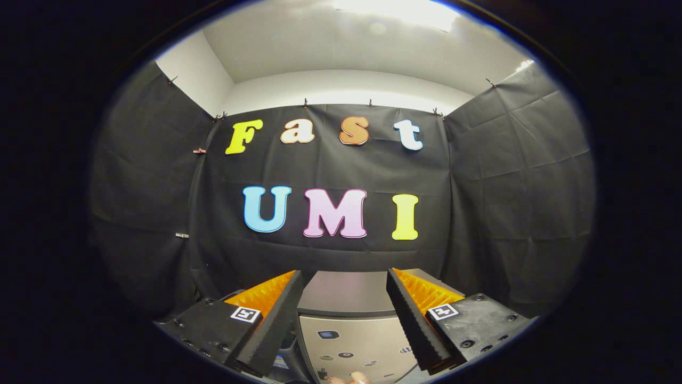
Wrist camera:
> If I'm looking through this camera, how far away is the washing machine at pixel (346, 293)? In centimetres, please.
about 38.7 centimetres
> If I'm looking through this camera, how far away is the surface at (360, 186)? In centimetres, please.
about 100.8 centimetres
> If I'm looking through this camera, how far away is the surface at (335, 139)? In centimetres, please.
about 108.6 centimetres
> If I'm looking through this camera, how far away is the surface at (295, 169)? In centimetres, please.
about 103.2 centimetres
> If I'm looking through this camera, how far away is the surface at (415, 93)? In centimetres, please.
about 130.2 centimetres
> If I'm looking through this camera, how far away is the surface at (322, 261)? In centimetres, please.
about 90.1 centimetres
